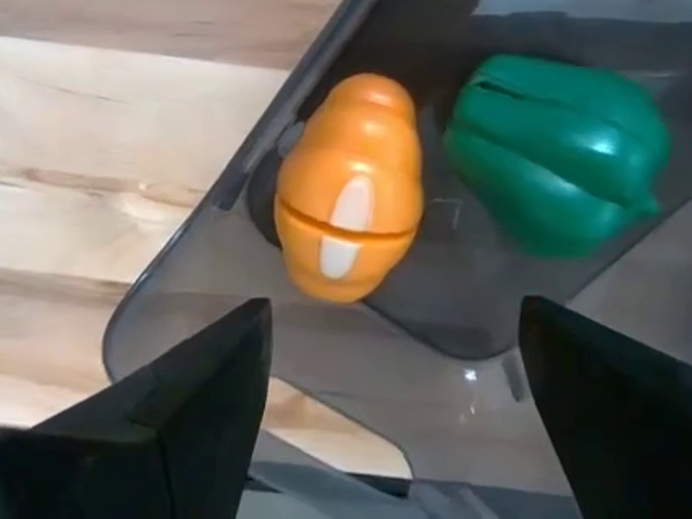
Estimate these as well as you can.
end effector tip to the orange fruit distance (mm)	45
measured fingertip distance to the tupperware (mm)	114
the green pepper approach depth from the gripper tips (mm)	28
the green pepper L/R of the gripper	right
